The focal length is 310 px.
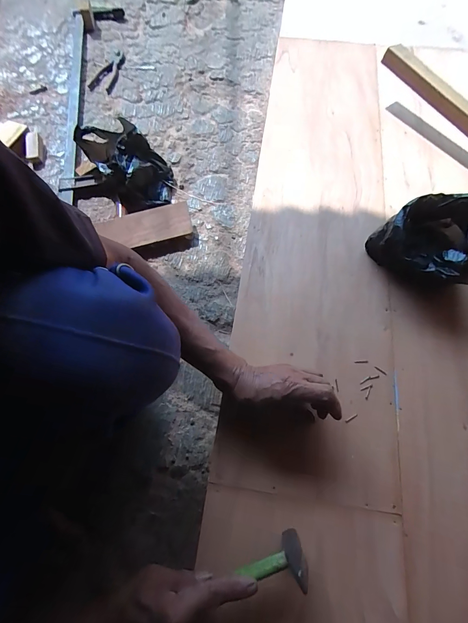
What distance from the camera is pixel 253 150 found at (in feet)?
2.662

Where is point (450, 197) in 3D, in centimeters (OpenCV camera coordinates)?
(33.9, -17.8, 48.2)

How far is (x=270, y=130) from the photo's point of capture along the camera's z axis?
25.78 inches

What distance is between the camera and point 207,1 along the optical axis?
110.1cm

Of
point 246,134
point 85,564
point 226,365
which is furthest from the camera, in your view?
point 246,134

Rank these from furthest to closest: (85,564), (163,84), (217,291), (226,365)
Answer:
(163,84) > (217,291) > (85,564) > (226,365)

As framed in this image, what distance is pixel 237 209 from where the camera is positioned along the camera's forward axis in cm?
73.4

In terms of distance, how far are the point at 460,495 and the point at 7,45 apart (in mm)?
1597

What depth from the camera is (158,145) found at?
83.3cm

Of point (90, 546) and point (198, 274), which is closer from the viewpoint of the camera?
point (90, 546)

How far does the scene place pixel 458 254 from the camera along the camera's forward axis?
468 mm

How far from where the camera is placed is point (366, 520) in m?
0.397

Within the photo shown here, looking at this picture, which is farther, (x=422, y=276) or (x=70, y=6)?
(x=70, y=6)

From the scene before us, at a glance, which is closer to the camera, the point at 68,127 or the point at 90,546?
the point at 90,546

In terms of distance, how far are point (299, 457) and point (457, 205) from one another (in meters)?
0.448

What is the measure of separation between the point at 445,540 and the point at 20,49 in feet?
5.144

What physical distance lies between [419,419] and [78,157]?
3.072ft

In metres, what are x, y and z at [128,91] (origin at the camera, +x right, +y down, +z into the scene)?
(-0.313, -0.651, 0.911)

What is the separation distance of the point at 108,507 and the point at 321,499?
1.087 feet

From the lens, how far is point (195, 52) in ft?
3.259

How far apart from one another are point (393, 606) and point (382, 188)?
665mm

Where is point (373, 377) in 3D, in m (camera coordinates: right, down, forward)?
(0.212, 0.101, 0.469)

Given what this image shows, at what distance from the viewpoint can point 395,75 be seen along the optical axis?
677mm
